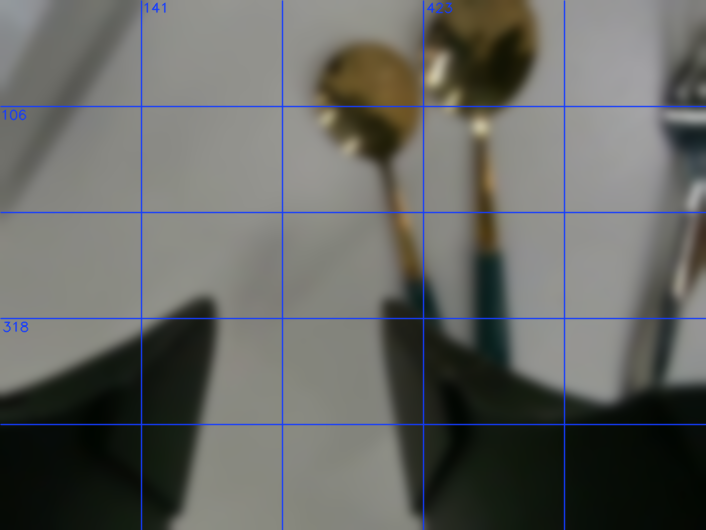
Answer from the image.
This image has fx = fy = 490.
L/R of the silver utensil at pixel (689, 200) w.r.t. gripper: right
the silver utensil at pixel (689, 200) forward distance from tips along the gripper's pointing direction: 0.055 m
